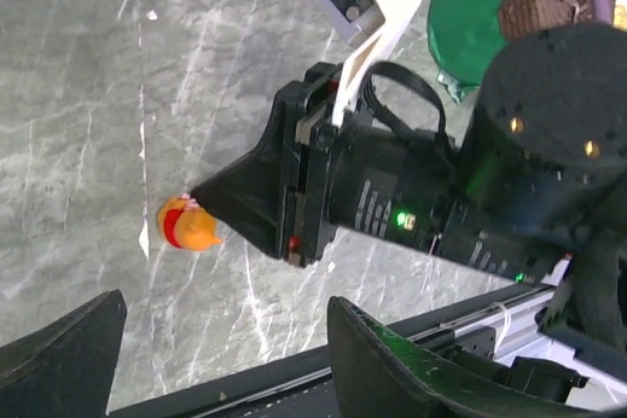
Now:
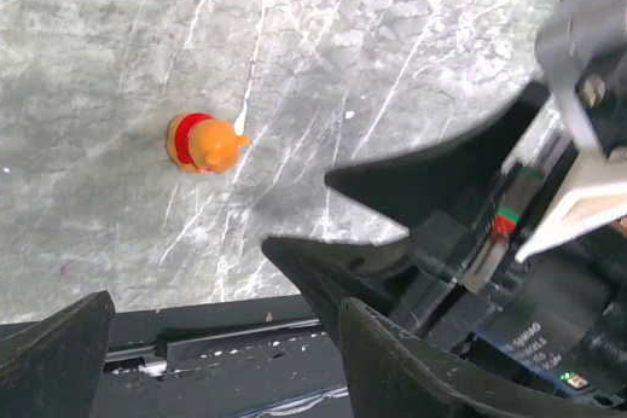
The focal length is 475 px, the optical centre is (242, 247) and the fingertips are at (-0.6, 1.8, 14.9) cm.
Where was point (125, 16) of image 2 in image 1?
[16, 177]
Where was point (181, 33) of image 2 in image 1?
[71, 177]
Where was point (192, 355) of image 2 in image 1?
out of view
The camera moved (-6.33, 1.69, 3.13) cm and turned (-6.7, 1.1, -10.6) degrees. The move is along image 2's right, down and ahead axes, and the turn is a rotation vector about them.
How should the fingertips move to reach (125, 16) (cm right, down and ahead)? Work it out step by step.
In image 1: (16, 177)
Lens distortion: small
Without the rotation = (16, 177) rotated by (6.7, -1.1, 10.6) degrees = (20, 75)
Parallax in x = 20 - 125 = -105 px
Pixels from centre = 20 - 242 = -222 px
Depth = (focal length * move right - pixels from centre * move ahead) / parallax = (475 * (-6.33) - (-222) * 3.13) / (-105) = (-3006.75 - (-694.86)) / (-105) = -2311.89 / (-105) = 22.0 cm
Right of the camera ≈ -5.5 cm
Down from the camera ≈ -10.9 cm
From the fingertips = (right, down, depth) - fingertips = (-5.5, -10.9, 22.0) - (-0.6, 1.8, 14.9) = (-4.9, -12.7, 7.1) cm
Is that point where the fingertips would close? no
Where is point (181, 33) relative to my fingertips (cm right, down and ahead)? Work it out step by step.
In image 1: (71, 177)
Lens distortion: small
Without the rotation = (71, 177) rotated by (6.7, -1.1, 10.6) degrees = (77, 86)
Parallax in x = 77 - 181 = -104 px
Pixels from centre = 77 - 242 = -165 px
Depth = (focal length * move right - pixels from centre * move ahead) / parallax = (475 * (-6.33) - (-165) * 3.13) / (-104) = (-3006.75 - (-516.45)) / (-104) = -2490.3 / (-104) = 23.9 cm
Right of the camera = (x - centre x) * depth / focal length = (181 - 242) * 23.9 / 475 = -3.1 cm
Down from the camera = (y - centre y) * depth / focal length = (33 - 247) * 23.9 / 475 = -10.8 cm
From the fingertips = (right, down, depth) - fingertips = (-3.1, -10.8, 23.9) - (-0.6, 1.8, 14.9) = (-2.5, -12.6, 9.0) cm
Is that point where the fingertips would close? no
